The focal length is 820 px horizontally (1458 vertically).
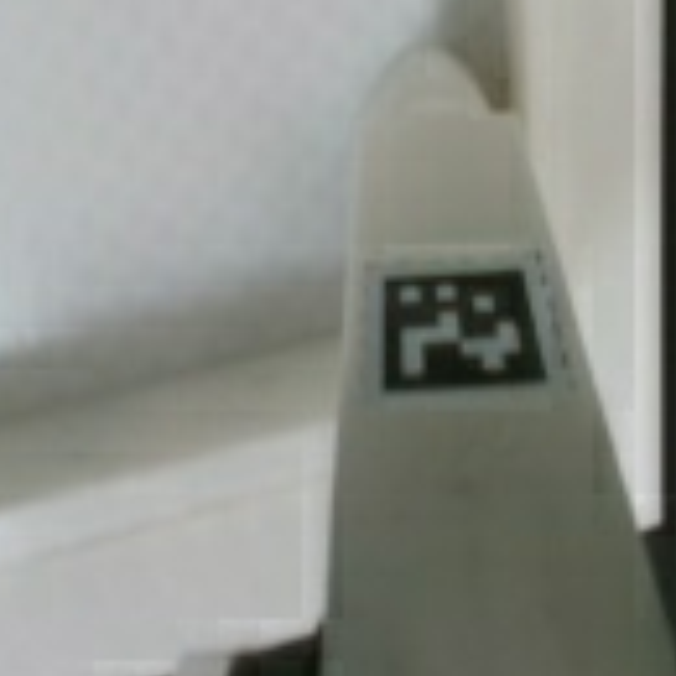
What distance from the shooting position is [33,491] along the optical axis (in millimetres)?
177

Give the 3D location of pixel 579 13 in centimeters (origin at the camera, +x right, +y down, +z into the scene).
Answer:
(4.6, -3.5, 15.0)

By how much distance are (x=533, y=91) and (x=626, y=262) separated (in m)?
0.029

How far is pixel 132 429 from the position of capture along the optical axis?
18.3 centimetres

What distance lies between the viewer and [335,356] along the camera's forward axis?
0.185m

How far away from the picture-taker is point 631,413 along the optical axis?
169 mm

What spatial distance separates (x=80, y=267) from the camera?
188 mm

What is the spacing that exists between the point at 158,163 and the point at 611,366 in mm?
100

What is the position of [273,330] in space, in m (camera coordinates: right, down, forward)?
(-0.015, -0.001, 0.191)

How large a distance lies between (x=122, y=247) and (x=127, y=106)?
0.018m

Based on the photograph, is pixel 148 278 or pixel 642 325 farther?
pixel 148 278

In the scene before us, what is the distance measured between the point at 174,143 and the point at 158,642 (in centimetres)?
5.9

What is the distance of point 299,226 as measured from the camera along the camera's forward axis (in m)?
0.185

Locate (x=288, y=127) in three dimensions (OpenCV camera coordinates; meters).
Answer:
(-0.011, -0.026, 0.181)

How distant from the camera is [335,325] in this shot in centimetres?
19.1

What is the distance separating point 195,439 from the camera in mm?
176

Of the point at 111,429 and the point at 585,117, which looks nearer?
the point at 585,117

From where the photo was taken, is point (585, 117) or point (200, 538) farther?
point (200, 538)

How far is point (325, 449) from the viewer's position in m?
0.173

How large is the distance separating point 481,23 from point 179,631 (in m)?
0.097

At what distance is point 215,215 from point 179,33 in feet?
0.077
